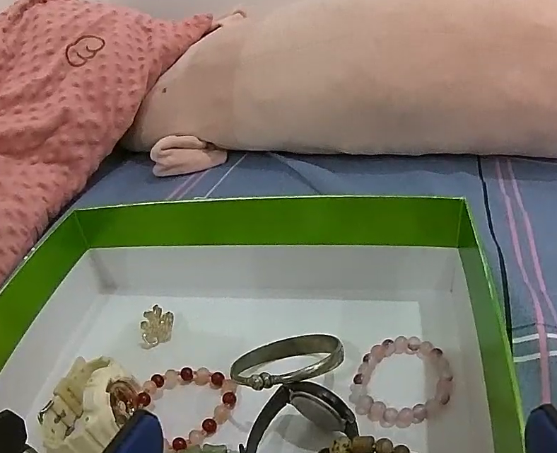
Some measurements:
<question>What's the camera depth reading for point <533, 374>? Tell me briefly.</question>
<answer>About 200 mm.</answer>
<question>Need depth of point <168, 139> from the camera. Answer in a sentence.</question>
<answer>It's 485 mm away.</answer>
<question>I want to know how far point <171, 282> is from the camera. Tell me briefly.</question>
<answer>Looks like 308 mm.</answer>
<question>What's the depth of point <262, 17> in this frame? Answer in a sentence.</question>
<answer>It's about 511 mm away.</answer>
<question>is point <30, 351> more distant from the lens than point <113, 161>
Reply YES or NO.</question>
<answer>NO.</answer>
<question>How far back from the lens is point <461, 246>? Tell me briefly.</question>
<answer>Depth: 241 mm.</answer>
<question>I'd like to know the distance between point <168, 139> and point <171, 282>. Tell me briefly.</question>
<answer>Roughly 231 mm.</answer>
